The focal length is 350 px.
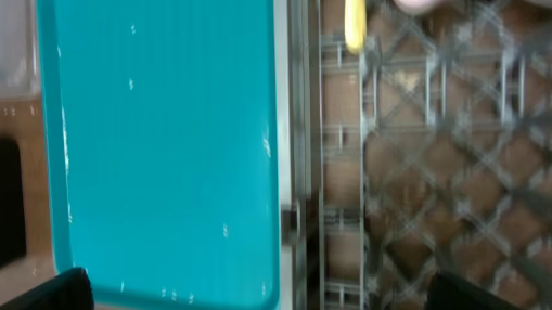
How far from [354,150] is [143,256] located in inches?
10.52

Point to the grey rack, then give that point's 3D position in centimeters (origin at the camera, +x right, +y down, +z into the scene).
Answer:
(435, 182), at (13.1, 2.3, 29.7)

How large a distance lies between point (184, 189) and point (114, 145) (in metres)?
0.105

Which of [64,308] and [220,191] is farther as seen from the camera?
[220,191]

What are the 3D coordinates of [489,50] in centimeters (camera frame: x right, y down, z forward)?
(16.4, -8.0, 27.8)

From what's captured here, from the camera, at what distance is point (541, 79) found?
26.9cm

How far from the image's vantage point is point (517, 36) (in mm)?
273

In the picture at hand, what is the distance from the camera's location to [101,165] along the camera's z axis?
408 mm

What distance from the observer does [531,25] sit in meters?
0.270

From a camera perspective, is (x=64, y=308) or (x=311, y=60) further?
(x=311, y=60)

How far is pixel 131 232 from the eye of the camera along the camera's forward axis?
0.401 m

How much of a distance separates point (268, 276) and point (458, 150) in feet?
0.689

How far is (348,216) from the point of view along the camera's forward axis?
1.040ft

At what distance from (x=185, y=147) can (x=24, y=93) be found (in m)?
0.251

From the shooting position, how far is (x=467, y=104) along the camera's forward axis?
0.285 m

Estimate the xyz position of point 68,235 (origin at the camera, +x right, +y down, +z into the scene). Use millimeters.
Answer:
(-264, 103, 431)

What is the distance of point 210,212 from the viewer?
0.368 metres

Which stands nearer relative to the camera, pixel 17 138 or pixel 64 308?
pixel 64 308
